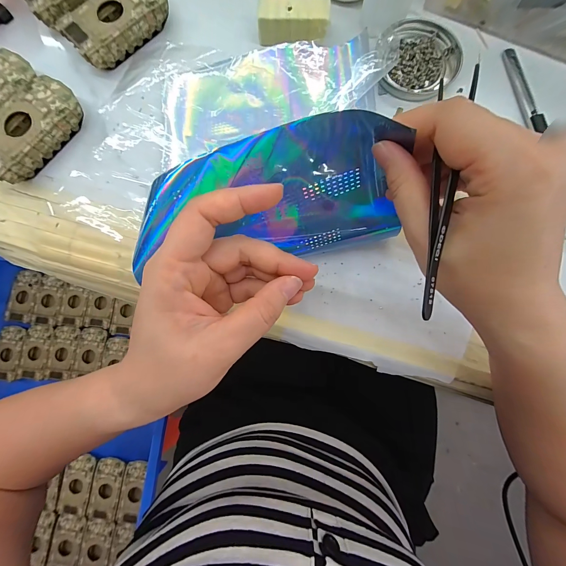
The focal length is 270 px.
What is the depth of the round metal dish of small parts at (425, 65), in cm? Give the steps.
Edge pixels: (420, 18), (420, 101)
True size across the line of sight ≈ 8.0 cm
Apparent size = 101 − 18 = 83 px
Distance = focal length × true size / apparent size = 270 × 8.0 / 83 = 26.0 cm
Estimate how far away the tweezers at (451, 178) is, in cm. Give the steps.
Edge pixels: (476, 62), (425, 320)
True size across the line of sight ≈ 12.8 cm
Apparent size = √((476 − 425)² + (320 − 62)²) = 263 px
Distance = focal length × true size / apparent size = 270 × 12.8 / 263 = 13.1 cm
